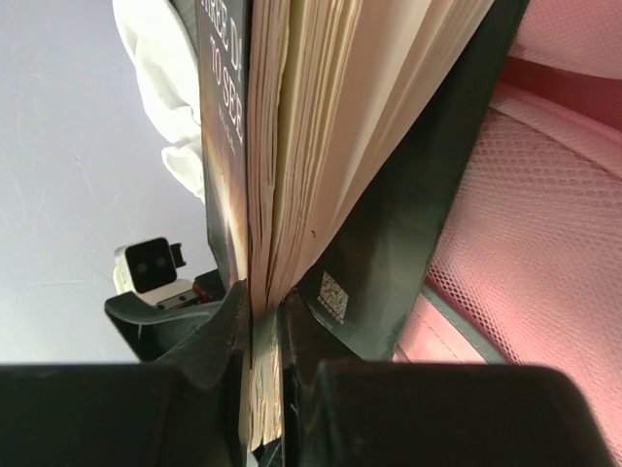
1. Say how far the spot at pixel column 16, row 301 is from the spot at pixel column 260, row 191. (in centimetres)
62.4 centimetres
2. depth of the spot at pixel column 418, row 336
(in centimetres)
18.6 centimetres
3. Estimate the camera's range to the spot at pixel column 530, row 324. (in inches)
5.1 inches
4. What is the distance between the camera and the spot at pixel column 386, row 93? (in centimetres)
11.3 centimetres
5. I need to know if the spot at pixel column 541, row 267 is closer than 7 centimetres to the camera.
no
